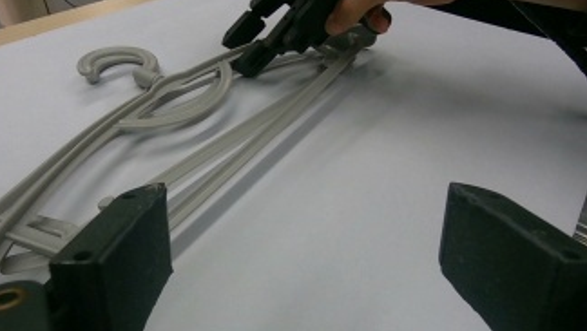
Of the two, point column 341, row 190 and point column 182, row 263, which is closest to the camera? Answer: Point column 182, row 263.
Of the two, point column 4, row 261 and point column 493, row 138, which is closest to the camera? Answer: Point column 4, row 261.
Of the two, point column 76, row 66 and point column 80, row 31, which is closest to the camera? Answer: Point column 76, row 66.
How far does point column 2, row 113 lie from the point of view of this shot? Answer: Approx. 30.4 cm.
